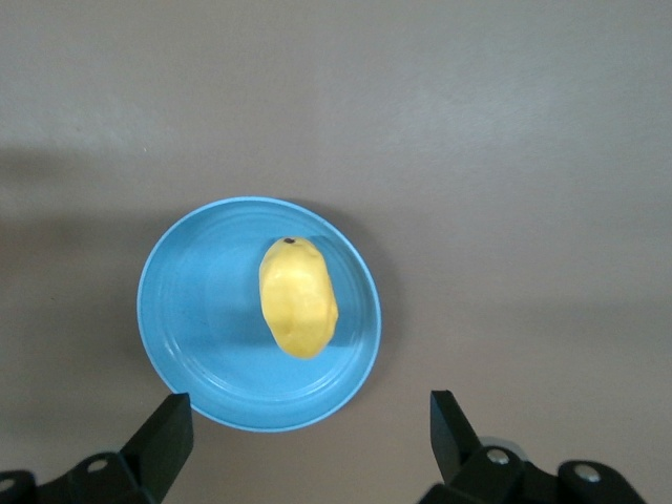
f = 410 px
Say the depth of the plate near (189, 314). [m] Its depth is about 0.346 m.
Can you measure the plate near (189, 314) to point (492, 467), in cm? Just about 29.6 cm.
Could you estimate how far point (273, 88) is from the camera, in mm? 309 mm.
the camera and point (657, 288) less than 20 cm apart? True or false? false
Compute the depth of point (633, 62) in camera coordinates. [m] It's roughly 0.285 m from the lens.
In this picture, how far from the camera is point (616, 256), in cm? Close to 31.2 cm.
